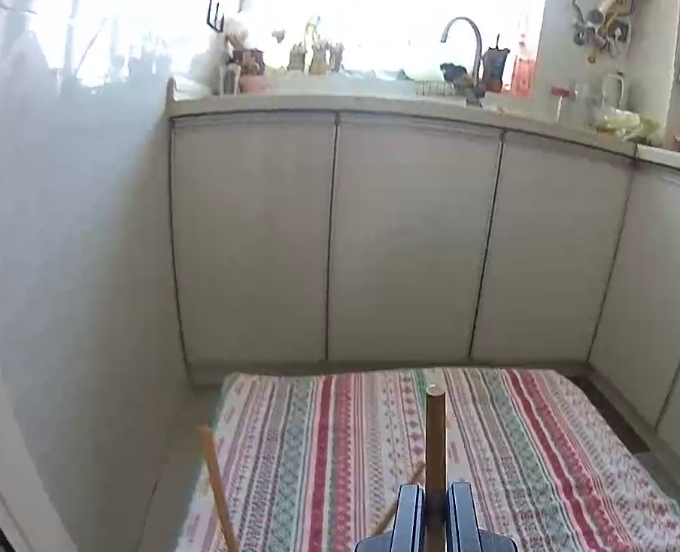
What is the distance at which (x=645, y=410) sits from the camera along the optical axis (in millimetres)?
977

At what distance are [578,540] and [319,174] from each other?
0.930 m

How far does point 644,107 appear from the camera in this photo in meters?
1.368

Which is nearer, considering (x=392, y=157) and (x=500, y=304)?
(x=392, y=157)

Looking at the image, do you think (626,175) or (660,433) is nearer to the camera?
(660,433)

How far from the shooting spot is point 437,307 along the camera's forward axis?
1215 millimetres

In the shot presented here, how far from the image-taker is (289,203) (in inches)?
44.04

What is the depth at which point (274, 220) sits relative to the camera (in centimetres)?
112.8

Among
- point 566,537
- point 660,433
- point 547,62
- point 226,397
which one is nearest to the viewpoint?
point 566,537

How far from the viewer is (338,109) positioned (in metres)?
1.045

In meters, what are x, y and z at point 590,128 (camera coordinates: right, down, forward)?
(0.844, -0.570, 1.427)

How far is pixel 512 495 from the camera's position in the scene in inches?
18.95

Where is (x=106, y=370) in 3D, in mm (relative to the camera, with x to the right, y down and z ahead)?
(-425, 142, 746)

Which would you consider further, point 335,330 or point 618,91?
point 618,91

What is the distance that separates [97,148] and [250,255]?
53.1 cm

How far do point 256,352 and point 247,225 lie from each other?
348mm

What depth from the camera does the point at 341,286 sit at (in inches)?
46.81

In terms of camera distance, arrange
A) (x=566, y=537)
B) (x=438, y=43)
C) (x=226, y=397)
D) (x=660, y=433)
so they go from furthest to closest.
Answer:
(x=438, y=43) > (x=660, y=433) > (x=226, y=397) > (x=566, y=537)

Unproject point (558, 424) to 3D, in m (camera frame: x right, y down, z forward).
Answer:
(0.326, 0.217, 0.614)

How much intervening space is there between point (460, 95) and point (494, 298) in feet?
2.268

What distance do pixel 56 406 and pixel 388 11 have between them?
1609 millimetres

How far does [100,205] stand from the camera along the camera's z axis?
72.9cm

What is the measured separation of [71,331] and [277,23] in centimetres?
134.5
